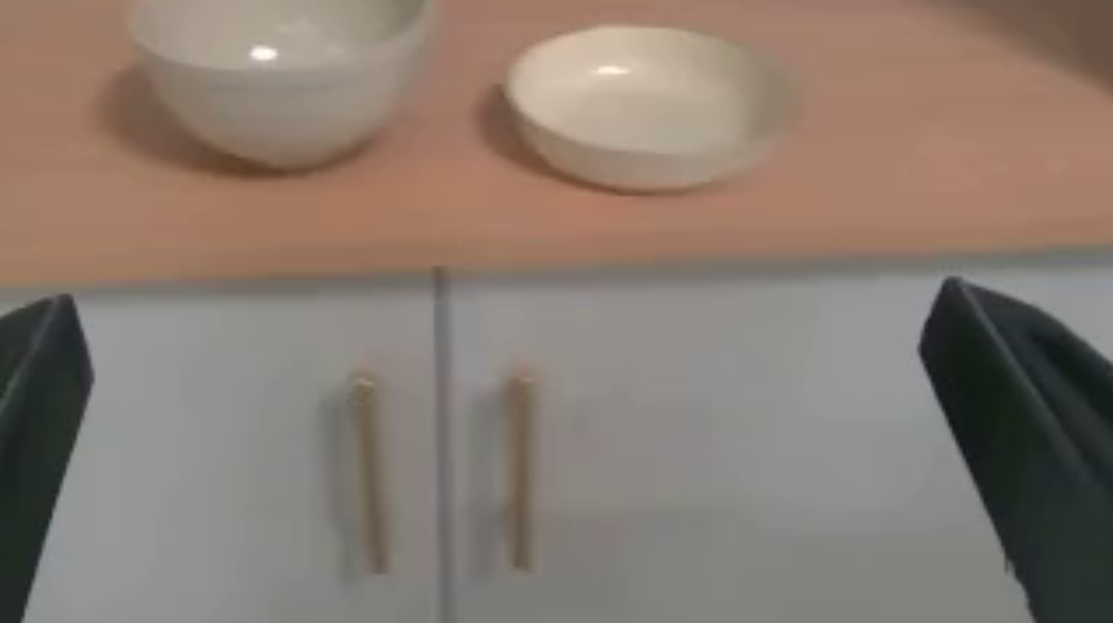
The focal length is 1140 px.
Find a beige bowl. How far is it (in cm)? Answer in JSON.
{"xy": [278, 33], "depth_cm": 58.2}
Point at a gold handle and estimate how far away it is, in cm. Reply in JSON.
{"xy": [365, 379], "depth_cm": 55.2}
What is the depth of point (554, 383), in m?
0.563
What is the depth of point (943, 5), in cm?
71.0
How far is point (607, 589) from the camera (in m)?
0.673
